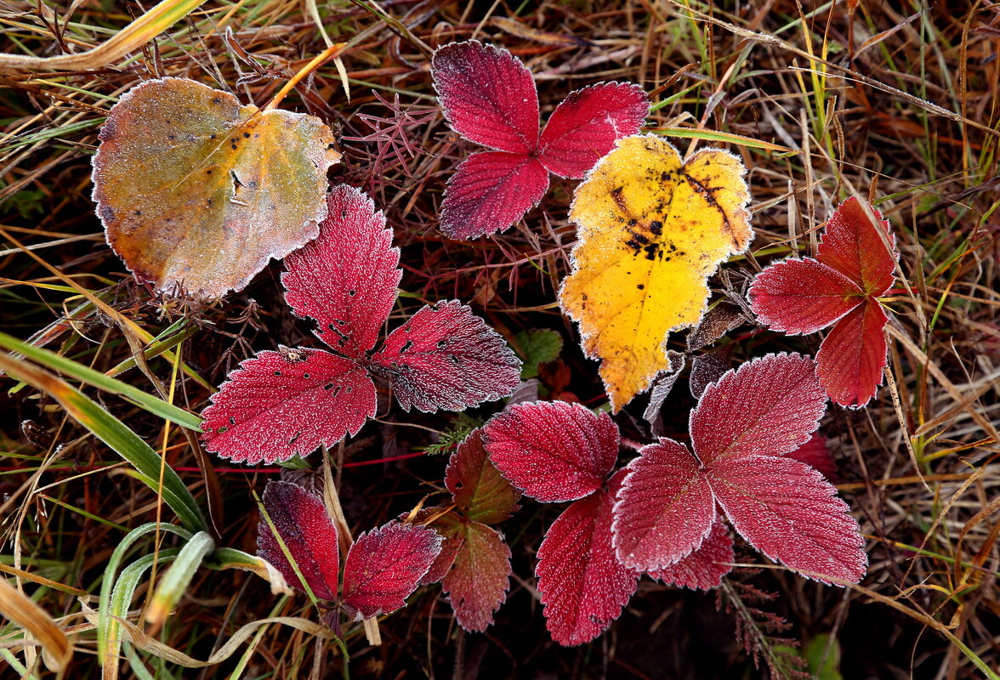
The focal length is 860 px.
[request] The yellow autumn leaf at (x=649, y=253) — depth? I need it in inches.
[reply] I'd say 7.8 inches.
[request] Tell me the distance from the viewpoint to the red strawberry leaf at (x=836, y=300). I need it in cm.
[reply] 19.9 centimeters, roughly.
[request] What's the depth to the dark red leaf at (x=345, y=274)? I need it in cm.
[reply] The depth is 20.0 centimeters.
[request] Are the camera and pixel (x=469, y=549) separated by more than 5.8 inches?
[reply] yes
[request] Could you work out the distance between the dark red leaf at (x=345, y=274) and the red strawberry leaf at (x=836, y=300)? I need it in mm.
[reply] Close to 114 millimeters.
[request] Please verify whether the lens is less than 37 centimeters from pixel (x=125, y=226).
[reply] yes
